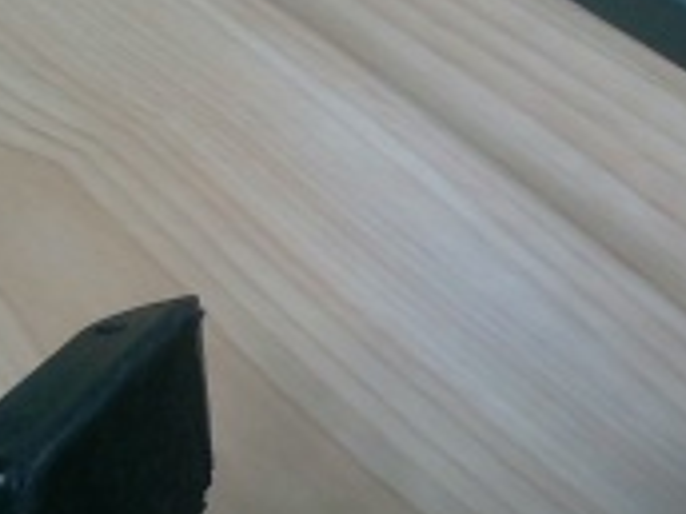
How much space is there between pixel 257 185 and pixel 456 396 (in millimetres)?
53

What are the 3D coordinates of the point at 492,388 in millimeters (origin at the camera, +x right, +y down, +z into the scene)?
(22, 19, 125)

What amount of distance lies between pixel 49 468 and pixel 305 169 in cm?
9.5

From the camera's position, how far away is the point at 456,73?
0.531 ft

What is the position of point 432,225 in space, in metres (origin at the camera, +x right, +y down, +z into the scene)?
(0.015, -0.005, 0.143)

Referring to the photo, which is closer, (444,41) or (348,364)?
(348,364)

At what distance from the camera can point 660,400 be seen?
0.394 feet

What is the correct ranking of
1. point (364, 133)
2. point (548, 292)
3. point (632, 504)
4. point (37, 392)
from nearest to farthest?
1. point (37, 392)
2. point (632, 504)
3. point (548, 292)
4. point (364, 133)

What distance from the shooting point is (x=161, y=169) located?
15.8 centimetres

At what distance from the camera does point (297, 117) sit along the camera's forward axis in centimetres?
16.1

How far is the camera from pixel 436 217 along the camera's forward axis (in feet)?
0.473

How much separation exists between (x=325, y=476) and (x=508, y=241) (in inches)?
1.89

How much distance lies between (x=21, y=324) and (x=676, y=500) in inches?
4.03

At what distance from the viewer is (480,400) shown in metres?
0.124

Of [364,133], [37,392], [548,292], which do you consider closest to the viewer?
[37,392]

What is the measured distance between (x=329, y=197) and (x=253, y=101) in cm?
2.7

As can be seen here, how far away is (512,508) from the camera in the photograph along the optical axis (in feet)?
0.375

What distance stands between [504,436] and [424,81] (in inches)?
2.82

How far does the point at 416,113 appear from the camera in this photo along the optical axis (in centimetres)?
15.8

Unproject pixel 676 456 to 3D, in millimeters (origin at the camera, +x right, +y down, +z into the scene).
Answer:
(47, 28, 115)

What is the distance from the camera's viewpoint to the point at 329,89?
0.537 feet

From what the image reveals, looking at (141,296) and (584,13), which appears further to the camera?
(584,13)
